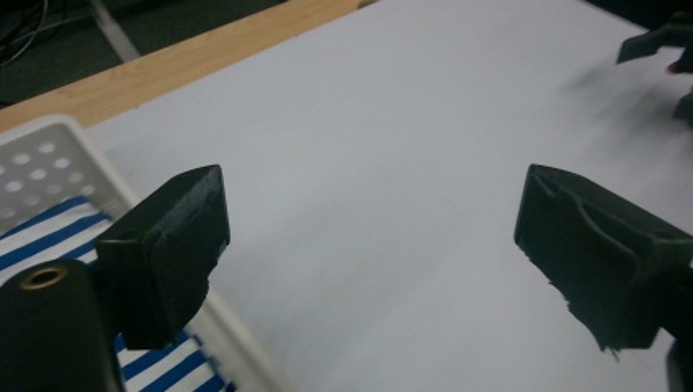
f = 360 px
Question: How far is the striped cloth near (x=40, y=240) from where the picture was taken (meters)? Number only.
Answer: 0.247

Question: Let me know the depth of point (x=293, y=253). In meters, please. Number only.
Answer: 0.276

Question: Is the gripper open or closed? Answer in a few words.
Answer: It is open.

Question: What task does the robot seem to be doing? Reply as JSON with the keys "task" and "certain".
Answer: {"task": "unclear; the gripper is over a table and nothing is held between its fingers", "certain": false}

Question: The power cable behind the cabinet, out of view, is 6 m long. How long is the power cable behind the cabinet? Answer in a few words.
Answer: 6 m

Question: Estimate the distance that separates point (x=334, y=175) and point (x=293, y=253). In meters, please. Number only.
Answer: 0.084

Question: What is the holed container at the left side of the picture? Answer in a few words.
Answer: A white plastic basket.

